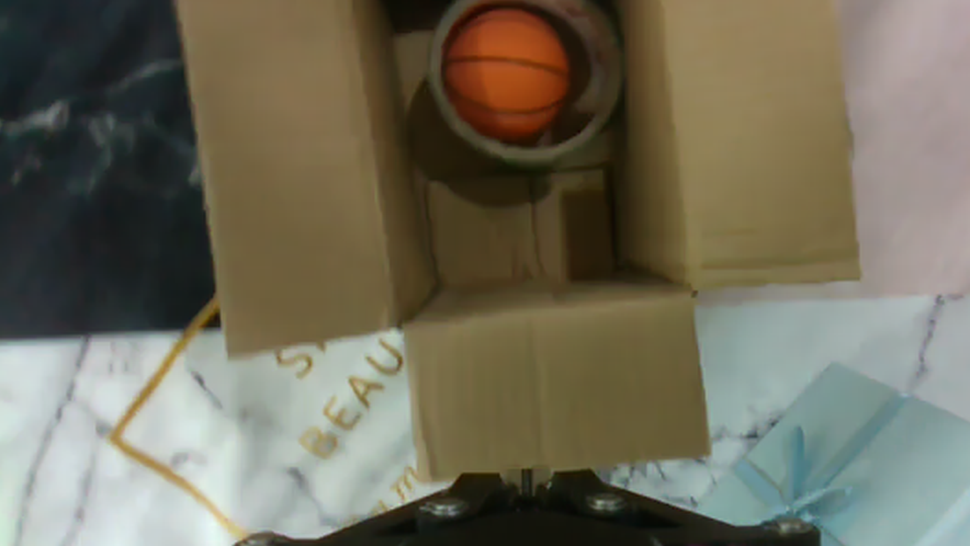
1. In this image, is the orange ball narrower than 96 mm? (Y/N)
Y
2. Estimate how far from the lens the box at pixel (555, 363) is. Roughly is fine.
approximately 291 mm
